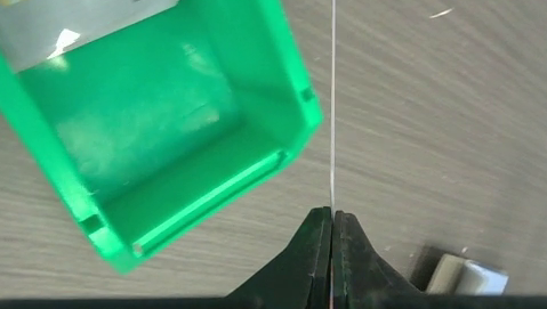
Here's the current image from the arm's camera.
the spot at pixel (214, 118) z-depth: 30.8 centimeters.
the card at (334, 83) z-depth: 35.1 centimeters.
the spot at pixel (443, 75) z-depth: 40.7 centimeters.
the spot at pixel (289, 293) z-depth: 8.1 centimeters.
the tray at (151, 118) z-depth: 28.9 centimeters.
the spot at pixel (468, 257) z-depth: 49.0 centimeters.
